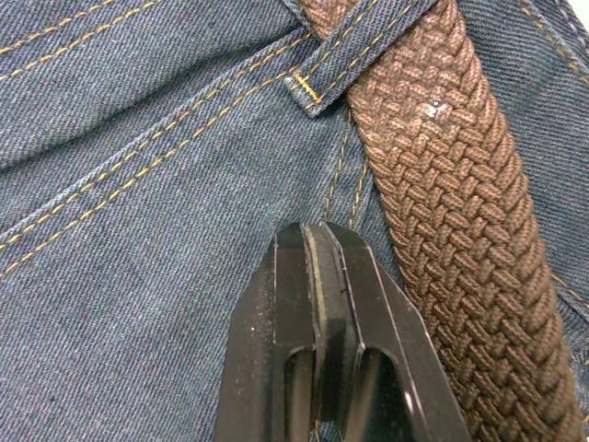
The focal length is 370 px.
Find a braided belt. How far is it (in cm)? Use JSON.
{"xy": [450, 203], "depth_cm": 8.2}
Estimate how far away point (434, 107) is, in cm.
8.4
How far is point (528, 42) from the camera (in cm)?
9.2
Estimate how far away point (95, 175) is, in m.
0.092
